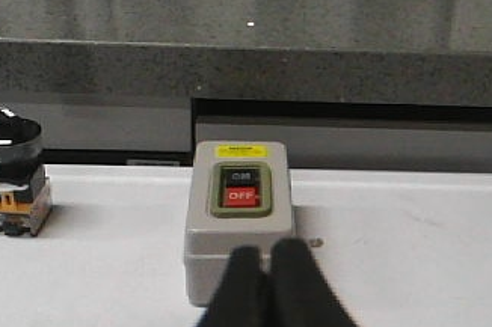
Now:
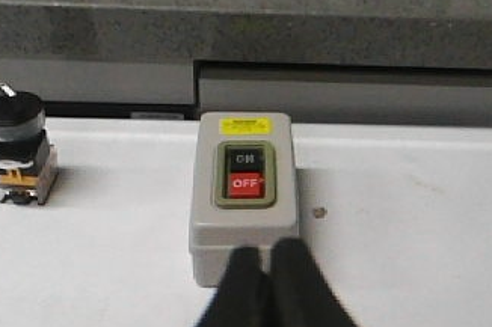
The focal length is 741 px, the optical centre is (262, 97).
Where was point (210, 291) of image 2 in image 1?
[204, 306]
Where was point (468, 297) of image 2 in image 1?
[472, 316]
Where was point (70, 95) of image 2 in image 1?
[67, 140]
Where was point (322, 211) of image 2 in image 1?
[319, 242]
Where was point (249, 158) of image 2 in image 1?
[245, 176]
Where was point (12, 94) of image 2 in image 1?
[12, 115]
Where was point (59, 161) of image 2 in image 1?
[54, 199]
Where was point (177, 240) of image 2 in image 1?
[170, 266]
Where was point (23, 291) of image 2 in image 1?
[11, 309]
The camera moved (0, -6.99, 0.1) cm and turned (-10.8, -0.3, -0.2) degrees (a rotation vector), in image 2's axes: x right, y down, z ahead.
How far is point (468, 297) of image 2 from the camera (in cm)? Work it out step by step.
Same point in image 1: (472, 316)
Lens distortion: small
Corrected for the turn = (472, 316) rotated by (10.8, 0.3, 0.2) degrees = (468, 171)
Shift in y = 171 - 297 = -126 px
Pixels from centre = 171 - 97 = 74 px
Depth = (focal length * move down - pixels from centre * move ahead) / shift = (741 * (-6.99) - 74 * 0.1) / (-126) = (-5179.59 - 7.4) / (-126) = -5186.99 / (-126) = 41.2 cm
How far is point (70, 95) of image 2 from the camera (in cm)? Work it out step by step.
Same point in image 1: (67, 140)
Lens distortion: small
Corrected for the turn = (67, 140) rotated by (10.8, 0.3, 0.2) degrees = (70, -1)
Shift in y = -1 - 95 = -96 px
Pixels from centre = -1 - 97 = -98 px
Depth = (focal length * move down - pixels from centre * move ahead) / shift = (741 * (-6.99) - (-98) * 0.1) / (-96) = (-5179.59 - (-9.8)) / (-96) = -5169.79 / (-96) = 53.9 cm
